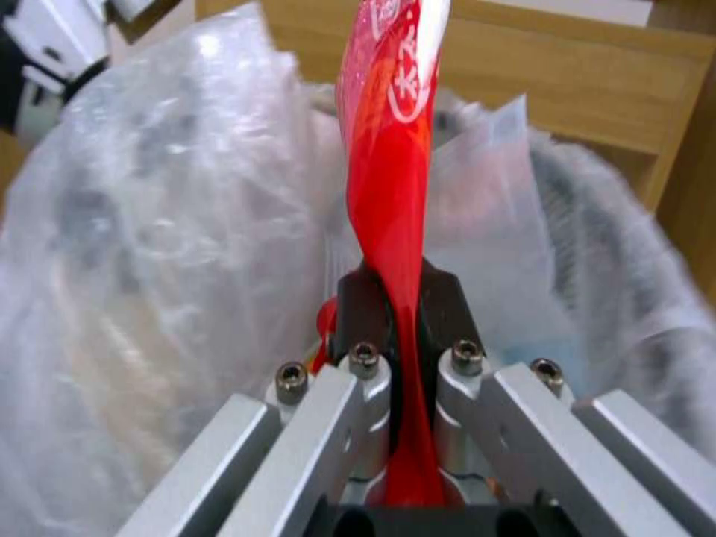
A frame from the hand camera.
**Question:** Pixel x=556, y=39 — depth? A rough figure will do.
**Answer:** 39 cm

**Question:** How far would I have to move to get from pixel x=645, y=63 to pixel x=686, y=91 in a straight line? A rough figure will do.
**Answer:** 5 cm

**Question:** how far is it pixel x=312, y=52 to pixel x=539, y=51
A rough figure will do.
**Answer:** 25 cm

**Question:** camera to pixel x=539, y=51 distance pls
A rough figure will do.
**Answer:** 39 cm

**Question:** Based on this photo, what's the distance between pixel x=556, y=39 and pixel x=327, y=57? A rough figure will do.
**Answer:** 25 cm

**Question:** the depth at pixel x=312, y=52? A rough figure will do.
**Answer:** 42 cm

